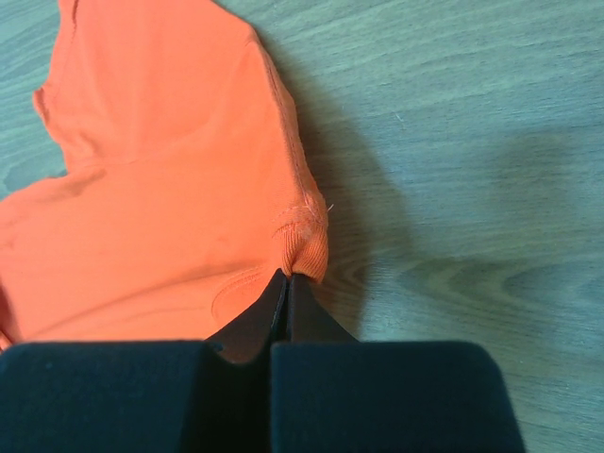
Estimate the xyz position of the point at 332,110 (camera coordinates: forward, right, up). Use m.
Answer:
(0.184, 0.014, 0.058)

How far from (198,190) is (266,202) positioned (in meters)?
0.057

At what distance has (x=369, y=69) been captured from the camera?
173 millimetres

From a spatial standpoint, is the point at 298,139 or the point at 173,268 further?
the point at 173,268

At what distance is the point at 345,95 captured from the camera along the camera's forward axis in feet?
0.589

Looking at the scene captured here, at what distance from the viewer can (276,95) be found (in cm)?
18.7

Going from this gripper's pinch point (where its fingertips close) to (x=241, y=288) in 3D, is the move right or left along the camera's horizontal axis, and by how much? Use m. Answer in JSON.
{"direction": "left", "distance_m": 0.031}

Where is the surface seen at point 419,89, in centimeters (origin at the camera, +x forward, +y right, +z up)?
(16.2, 5.1, 6.1)

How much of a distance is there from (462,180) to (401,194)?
0.088 feet

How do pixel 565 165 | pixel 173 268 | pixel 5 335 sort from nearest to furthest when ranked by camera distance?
pixel 565 165 → pixel 173 268 → pixel 5 335

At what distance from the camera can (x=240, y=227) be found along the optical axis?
216mm

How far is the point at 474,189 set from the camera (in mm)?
155

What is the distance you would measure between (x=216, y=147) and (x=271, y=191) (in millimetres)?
53

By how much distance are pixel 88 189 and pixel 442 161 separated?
0.259m

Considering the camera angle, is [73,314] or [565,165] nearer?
[565,165]

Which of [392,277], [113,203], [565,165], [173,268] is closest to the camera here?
[565,165]

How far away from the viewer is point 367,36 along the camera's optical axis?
17.1 cm

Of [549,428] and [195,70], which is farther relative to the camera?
[195,70]

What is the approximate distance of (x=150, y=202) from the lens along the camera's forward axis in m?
0.253

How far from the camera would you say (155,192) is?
0.818 ft

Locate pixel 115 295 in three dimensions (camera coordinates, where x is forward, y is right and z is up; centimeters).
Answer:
(28.3, -14.4, -5.1)

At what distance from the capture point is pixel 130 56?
24.8cm

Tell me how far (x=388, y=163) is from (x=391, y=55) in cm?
4.8

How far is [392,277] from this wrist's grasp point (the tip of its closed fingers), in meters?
0.055

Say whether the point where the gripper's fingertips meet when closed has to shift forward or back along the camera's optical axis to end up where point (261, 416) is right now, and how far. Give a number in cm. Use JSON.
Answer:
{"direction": "back", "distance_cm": 9.2}

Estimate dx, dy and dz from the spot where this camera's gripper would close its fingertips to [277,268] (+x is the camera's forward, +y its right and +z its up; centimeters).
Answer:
(0.2, -0.5, 0.3)

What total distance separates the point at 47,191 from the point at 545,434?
36.7 cm
